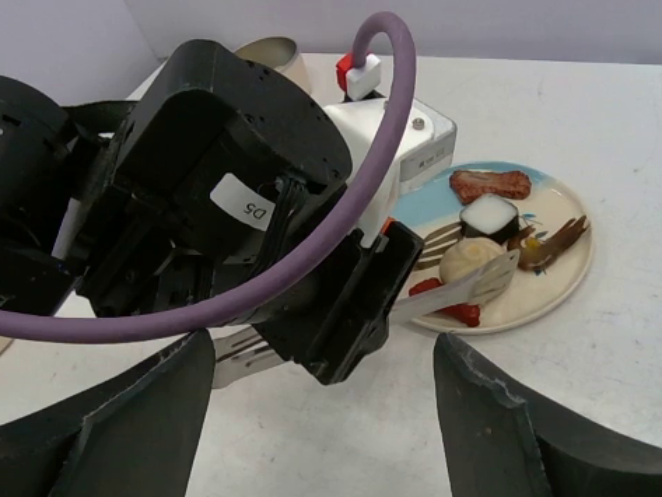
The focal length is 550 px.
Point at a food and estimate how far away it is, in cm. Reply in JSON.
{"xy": [470, 185], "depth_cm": 54.5}
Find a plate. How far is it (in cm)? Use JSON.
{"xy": [433, 206], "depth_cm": 55.3}
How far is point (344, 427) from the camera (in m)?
0.436
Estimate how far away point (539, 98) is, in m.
0.632
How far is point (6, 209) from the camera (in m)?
0.173
